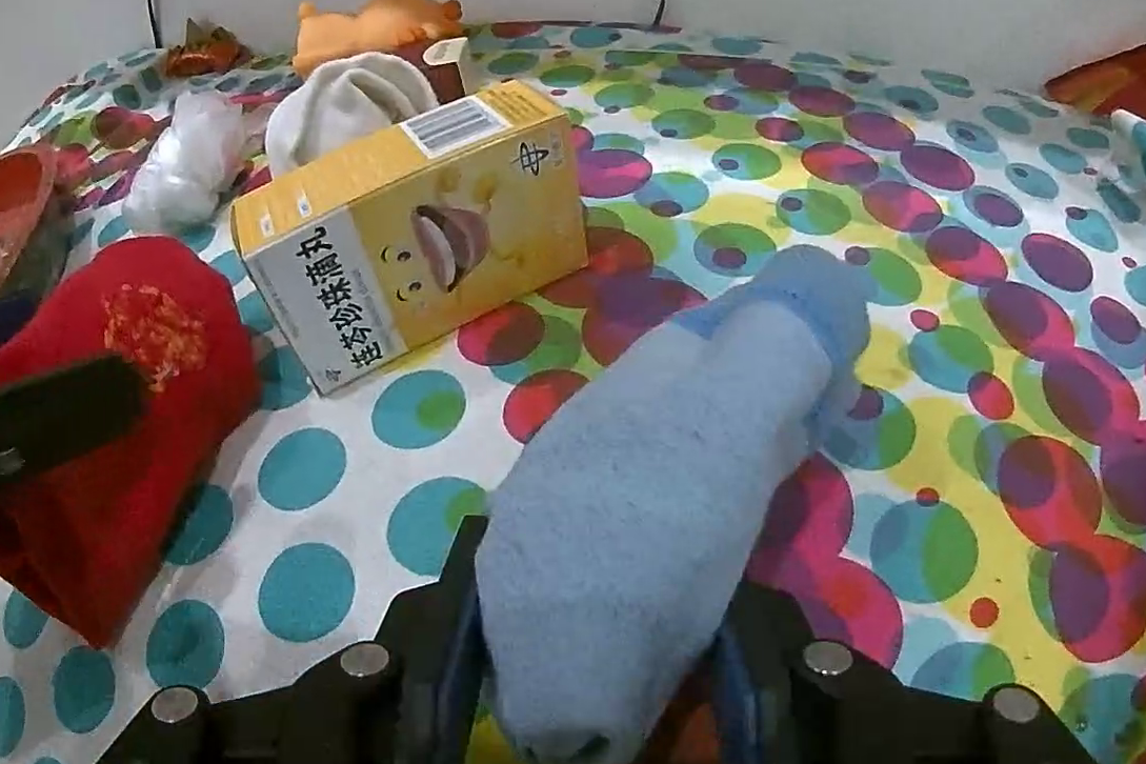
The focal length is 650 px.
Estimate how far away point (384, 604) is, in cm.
12.6
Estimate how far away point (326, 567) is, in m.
0.133
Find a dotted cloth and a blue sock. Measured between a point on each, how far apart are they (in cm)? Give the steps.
Dotted cloth: pixel (1099, 477), depth ≈ 12.4 cm
Blue sock: pixel (625, 520), depth ≈ 8.4 cm
Offset in the image plane ≈ 12.3 cm
Depth offset = 12.4 - 8.4 = 4.0 cm
Total distance = √(offset in the image plane² + depth offset²) = √(12.3² + 4.0²) = 12.9 cm
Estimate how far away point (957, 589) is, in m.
0.115
